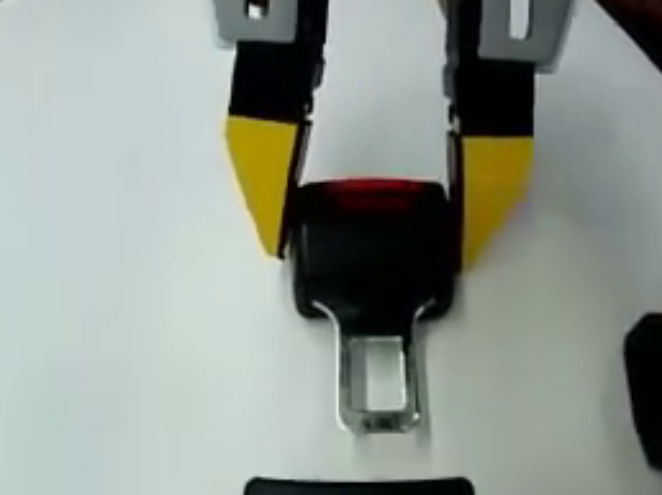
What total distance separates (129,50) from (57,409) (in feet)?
0.839

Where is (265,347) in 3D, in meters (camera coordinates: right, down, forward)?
(-0.021, 0.032, 0.171)

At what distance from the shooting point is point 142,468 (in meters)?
0.145

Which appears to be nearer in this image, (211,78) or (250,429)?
(250,429)

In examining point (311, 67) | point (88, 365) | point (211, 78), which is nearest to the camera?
point (311, 67)

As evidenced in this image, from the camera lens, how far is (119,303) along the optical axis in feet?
0.612

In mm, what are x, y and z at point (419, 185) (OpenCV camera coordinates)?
(27, -20, 170)

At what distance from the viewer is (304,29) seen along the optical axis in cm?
14.1

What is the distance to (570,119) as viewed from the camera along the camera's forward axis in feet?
0.846

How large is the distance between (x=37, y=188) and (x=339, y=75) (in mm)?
162

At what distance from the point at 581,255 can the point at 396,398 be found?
0.321ft

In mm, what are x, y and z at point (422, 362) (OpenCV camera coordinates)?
(29, 36, 165)

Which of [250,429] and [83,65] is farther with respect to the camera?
[83,65]

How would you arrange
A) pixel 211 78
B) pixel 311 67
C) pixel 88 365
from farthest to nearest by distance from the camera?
pixel 211 78 > pixel 88 365 > pixel 311 67

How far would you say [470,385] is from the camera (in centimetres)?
15.9

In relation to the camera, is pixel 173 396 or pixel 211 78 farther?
pixel 211 78

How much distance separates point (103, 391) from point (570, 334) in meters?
0.158

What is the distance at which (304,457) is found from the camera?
0.479 feet

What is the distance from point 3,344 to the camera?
0.584ft

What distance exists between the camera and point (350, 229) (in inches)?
6.47

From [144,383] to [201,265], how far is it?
5.0cm

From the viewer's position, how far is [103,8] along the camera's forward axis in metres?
0.399

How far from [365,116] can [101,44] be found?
215mm
